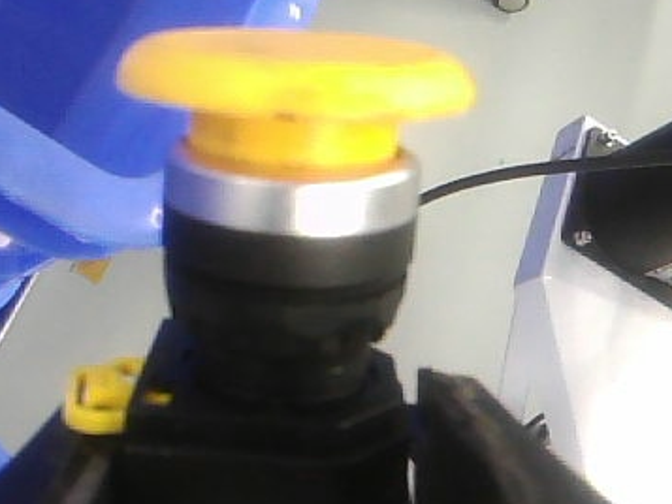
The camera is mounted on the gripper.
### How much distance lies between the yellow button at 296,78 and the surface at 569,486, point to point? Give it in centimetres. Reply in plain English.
The actual distance between the yellow button at 296,78 and the surface at 569,486 is close to 4.5 centimeters.

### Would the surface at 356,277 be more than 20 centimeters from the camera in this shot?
no

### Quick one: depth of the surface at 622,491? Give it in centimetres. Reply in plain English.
Seen from the camera, the surface at 622,491 lies at a depth of 48.7 centimeters.

